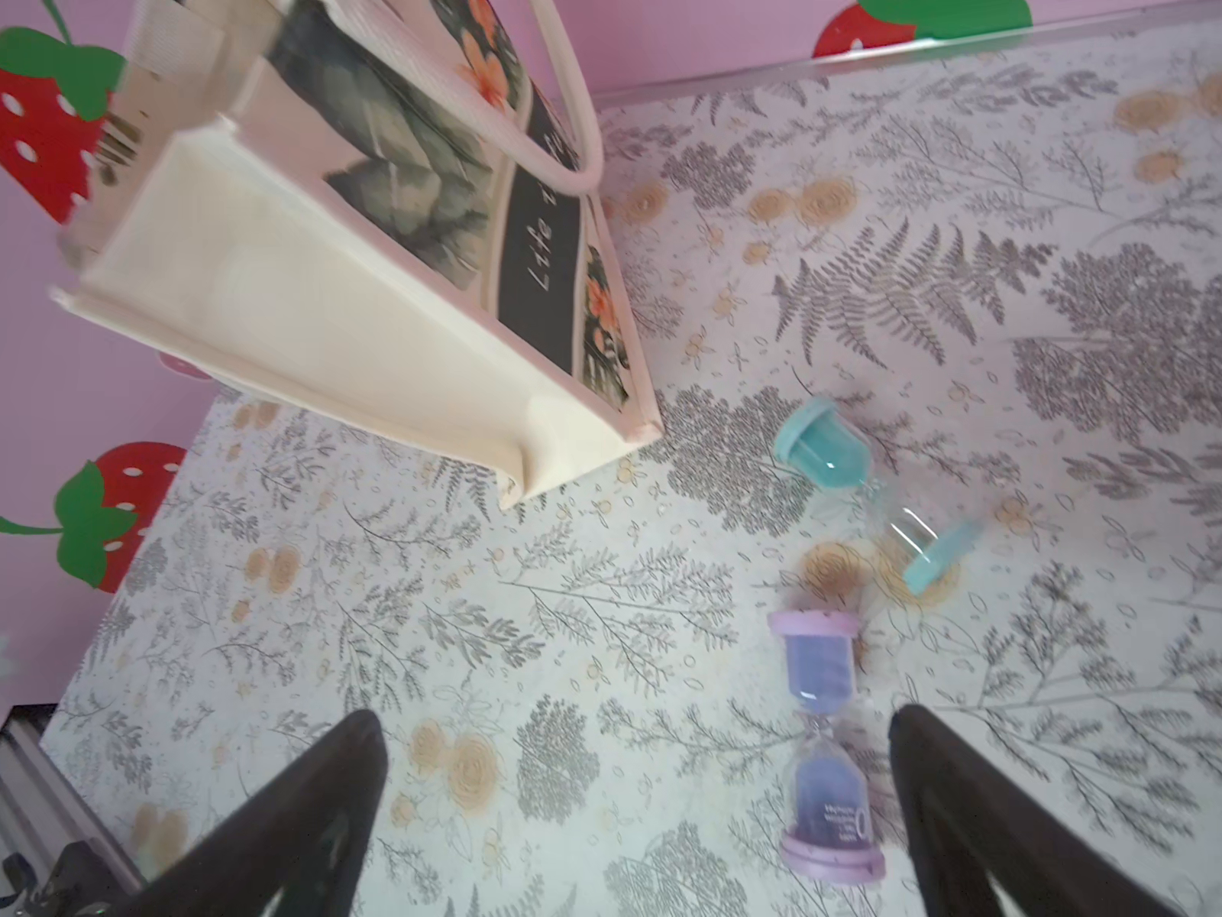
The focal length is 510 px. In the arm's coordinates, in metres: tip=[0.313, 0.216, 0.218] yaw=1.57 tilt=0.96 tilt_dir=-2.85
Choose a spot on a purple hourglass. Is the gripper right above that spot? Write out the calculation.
Purple hourglass: pixel (826, 746)
Where the gripper would land: (784, 721)
Error right in the image ≈ 0.021 m
Error up in the image ≈ -0.009 m
Image right, in the arm's axes = (cos(yaw), sin(yaw)) = (cos(1.57), sin(1.57)) = (0.001, 1.000)
Image up, in the arm's axes = (-sin(yaw), cos(yaw)) = (-1.000, 0.001)
Move = error right * image right + error up * image up = 0.021 * (0.001, 1.000) + (-0.009) * (-1.000, 0.001) = (0.009, 0.021) m
Goal = tip + move = (0.313, 0.216) + (0.009, 0.021) = (0.322, 0.237) m
Distance to move = sqrt(0.009^2 + 0.021^2) = 0.023 m
Lined up (within 0.02 m)? 0.023 >= 0.02, so no
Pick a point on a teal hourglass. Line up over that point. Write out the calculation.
Teal hourglass: pixel (829, 448)
Where the gripper would land: (784, 721)
Error right in the image ≈ 0.043 m
Error up in the image ≈ 0.124 m
Image right, in the arm's axes = (cos(yaw), sin(yaw)) = (cos(1.57), sin(1.57)) = (0.001, 1.000)
Image up, in the arm's axes = (-sin(yaw), cos(yaw)) = (-1.000, 0.001)
Move = error right * image right + error up * image up = 0.043 * (0.001, 1.000) + 0.124 * (-1.000, 0.001) = (-0.124, 0.043) m
Goal = tip + move = (0.313, 0.216) + (-0.124, 0.043) = (0.189, 0.259) m
Distance to move = sqrt((-0.124)^2 + 0.043^2) = 0.131 m
Lined up already (within 0.02 m)? 0.131 >= 0.02, so no
